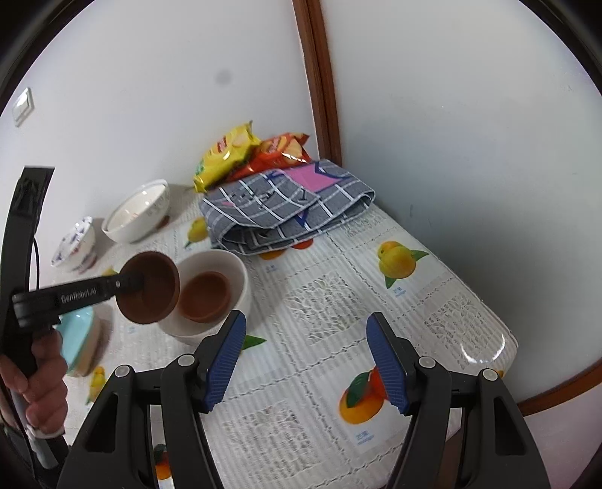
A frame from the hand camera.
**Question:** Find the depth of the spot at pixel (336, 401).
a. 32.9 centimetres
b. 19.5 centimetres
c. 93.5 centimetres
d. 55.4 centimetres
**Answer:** b. 19.5 centimetres

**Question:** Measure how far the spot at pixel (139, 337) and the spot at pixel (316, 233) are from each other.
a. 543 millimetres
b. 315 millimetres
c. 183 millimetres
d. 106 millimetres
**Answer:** b. 315 millimetres

